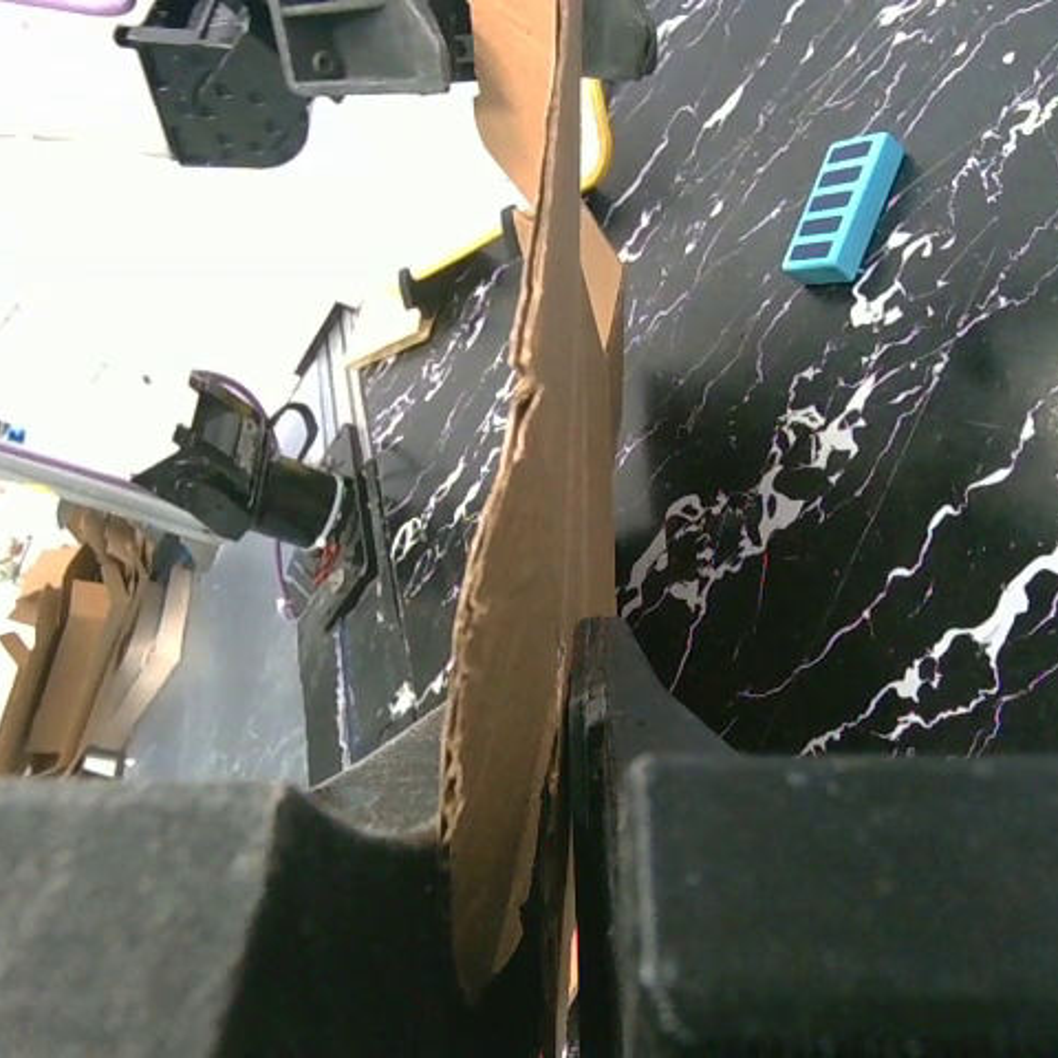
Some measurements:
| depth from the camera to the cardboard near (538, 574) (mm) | 99 |
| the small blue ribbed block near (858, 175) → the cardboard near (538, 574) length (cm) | 29.4 |
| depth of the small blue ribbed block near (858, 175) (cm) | 33.4 |
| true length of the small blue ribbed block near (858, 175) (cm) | 6.2 |
